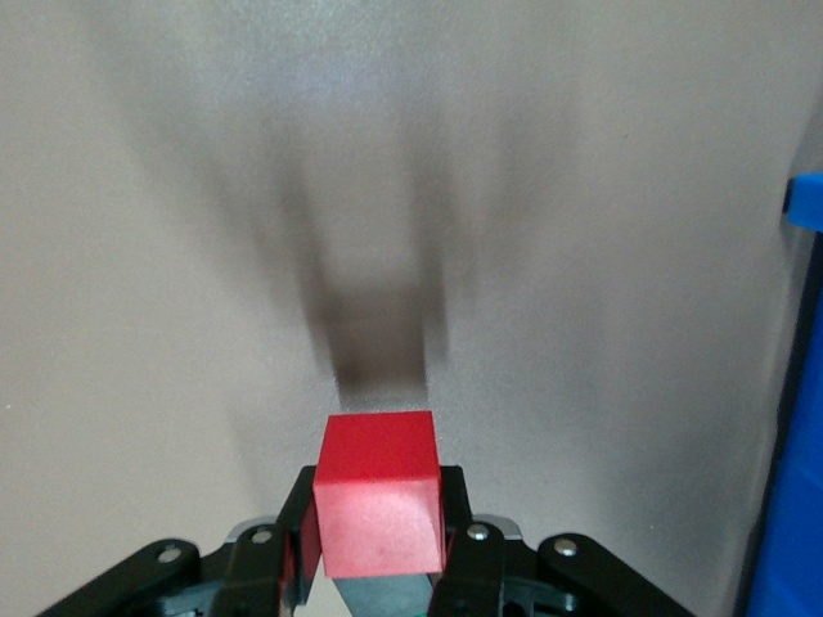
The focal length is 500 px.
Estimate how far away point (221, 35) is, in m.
0.15
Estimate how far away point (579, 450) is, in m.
0.21
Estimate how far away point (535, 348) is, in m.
0.19
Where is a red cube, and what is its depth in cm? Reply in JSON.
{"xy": [378, 485], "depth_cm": 13.2}
